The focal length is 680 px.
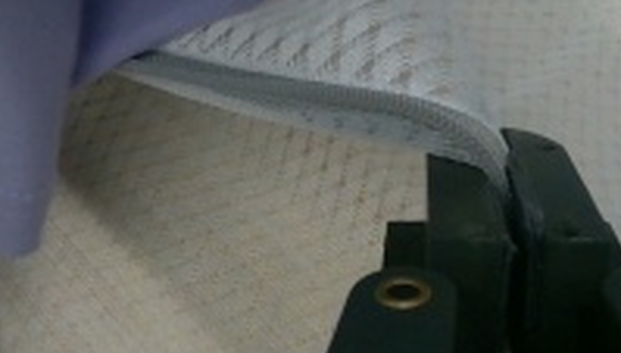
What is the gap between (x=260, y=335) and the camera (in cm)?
18.5

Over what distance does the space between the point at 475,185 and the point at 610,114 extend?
0.122 meters

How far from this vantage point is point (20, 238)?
15.0 cm

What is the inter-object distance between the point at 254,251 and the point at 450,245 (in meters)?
0.122

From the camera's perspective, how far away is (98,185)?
204 millimetres

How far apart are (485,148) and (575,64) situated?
0.392 feet

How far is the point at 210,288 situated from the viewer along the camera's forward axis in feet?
0.627

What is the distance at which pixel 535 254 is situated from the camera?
0.072 m

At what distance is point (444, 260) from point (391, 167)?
4.54 inches

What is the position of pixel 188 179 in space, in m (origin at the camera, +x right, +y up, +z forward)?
(-0.033, -0.001, 0.202)

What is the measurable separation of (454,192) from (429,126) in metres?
0.020

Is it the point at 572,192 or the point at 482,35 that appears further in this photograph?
the point at 482,35

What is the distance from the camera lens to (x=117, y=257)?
7.75 inches

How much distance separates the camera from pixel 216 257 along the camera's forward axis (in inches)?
7.63

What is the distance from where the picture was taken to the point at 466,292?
77 mm

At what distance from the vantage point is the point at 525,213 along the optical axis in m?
0.078

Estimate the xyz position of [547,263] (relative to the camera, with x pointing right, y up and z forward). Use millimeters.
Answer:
(25, -9, 70)

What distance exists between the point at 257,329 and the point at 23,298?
6.2 cm

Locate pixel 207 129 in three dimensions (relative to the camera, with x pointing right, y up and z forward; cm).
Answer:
(-2.9, 1.4, 20.5)

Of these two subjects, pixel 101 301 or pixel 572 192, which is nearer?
pixel 572 192
